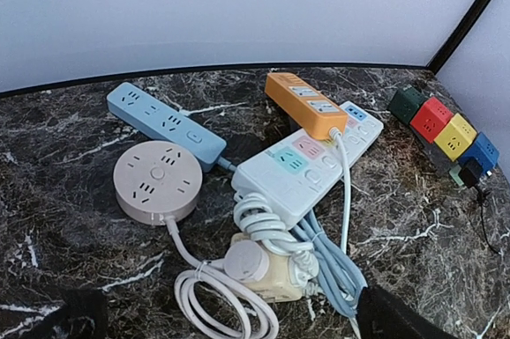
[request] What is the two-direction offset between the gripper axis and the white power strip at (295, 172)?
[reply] right 6.6 centimetres; down 6.0 centimetres
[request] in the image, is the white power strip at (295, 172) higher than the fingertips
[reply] yes
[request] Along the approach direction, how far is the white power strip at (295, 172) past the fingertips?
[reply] approximately 21.0 centimetres
